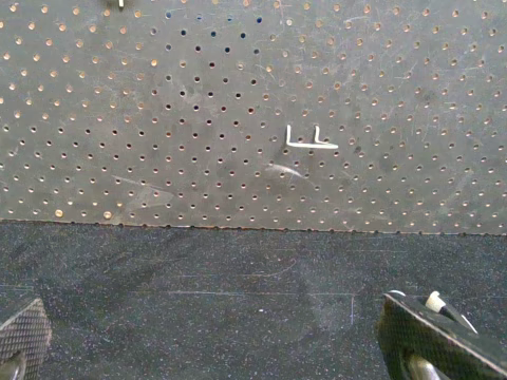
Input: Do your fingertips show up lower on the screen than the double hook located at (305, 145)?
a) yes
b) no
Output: a)
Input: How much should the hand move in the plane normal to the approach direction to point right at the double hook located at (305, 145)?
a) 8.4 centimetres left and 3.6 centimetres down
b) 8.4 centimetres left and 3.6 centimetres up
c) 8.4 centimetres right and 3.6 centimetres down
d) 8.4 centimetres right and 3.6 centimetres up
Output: c)
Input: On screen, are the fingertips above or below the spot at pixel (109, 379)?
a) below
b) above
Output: b)
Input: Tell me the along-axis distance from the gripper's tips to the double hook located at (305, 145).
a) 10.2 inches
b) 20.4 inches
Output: a)
